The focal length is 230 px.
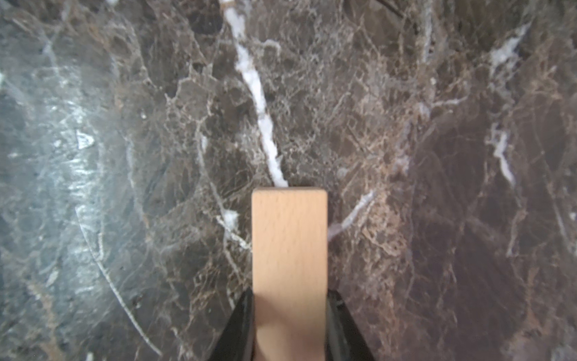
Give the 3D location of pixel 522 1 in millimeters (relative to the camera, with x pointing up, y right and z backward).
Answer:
(84, 118, -113)

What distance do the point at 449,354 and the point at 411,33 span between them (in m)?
0.15

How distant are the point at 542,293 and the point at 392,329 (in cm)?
8.9

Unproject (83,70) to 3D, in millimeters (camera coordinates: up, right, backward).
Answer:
(39, -78, -87)

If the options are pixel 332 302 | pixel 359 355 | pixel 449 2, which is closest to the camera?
pixel 359 355

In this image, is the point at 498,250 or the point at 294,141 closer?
the point at 294,141

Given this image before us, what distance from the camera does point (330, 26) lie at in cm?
10.0

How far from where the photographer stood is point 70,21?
0.280ft

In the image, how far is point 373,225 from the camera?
10.9cm

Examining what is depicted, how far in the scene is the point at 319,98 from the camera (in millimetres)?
101

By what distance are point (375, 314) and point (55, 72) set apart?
0.16 m

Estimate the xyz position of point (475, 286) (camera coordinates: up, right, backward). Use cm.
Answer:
(-5.1, 9.6, -12.0)

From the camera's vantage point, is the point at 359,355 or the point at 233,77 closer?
the point at 359,355

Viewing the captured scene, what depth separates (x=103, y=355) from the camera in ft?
0.31

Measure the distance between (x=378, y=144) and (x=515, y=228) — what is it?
0.289 feet

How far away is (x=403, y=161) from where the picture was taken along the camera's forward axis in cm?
10.9

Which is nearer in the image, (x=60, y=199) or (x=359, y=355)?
(x=359, y=355)

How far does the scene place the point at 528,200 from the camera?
0.12 meters

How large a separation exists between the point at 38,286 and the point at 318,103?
0.13 meters

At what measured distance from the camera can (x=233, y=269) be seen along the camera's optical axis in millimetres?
100

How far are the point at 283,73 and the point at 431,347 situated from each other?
14.4 centimetres

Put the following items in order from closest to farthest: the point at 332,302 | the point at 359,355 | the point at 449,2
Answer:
the point at 359,355, the point at 332,302, the point at 449,2

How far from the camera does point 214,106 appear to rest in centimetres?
9.5
